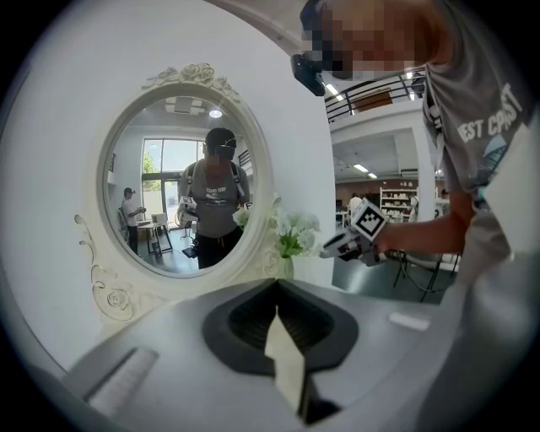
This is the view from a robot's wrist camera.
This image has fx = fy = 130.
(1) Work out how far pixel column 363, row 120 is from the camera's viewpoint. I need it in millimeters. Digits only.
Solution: 1892
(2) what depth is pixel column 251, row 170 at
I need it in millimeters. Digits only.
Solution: 418
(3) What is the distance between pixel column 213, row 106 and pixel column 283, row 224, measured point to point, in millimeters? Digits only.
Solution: 419
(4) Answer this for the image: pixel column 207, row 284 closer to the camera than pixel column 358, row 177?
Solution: Yes.
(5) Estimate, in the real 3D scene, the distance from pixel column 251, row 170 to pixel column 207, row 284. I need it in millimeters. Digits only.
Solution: 394
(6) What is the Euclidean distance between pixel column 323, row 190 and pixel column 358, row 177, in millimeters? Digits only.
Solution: 5591
